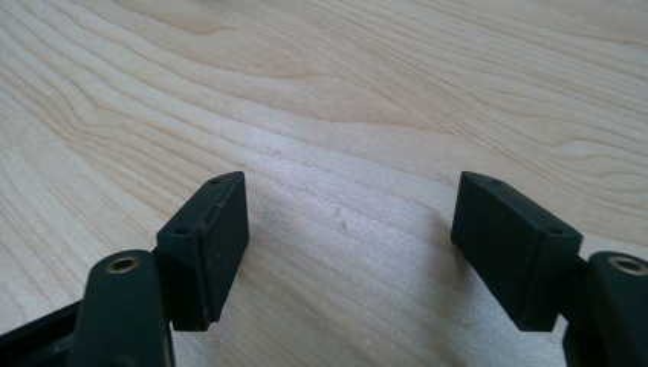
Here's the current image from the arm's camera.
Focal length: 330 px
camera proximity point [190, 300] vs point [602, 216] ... point [190, 300]
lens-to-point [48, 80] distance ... 13.9 cm
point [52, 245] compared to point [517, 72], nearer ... point [52, 245]
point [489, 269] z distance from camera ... 7.4 cm
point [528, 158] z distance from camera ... 12.0 cm
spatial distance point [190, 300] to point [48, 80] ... 13.3 cm
